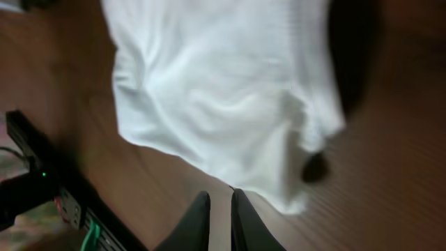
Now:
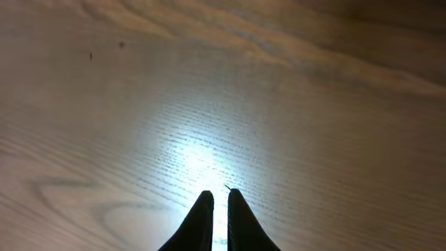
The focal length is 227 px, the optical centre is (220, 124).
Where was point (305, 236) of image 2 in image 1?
out of view
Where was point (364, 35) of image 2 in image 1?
out of view
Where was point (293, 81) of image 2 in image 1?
out of view
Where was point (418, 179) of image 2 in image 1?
out of view
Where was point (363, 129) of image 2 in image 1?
out of view
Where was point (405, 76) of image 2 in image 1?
out of view
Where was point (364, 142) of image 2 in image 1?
out of view
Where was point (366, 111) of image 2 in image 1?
out of view
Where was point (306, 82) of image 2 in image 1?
out of view
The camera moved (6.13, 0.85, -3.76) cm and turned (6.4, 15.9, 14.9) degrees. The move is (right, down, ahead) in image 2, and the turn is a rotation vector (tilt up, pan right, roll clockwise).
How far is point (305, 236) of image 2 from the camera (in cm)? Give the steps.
Same point in image 1: out of view, so can't triangulate
Depth by eye ≈ 22.5 cm
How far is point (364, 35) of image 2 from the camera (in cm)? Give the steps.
Same point in image 1: out of view, so can't triangulate
Depth by eye ≈ 17.8 cm
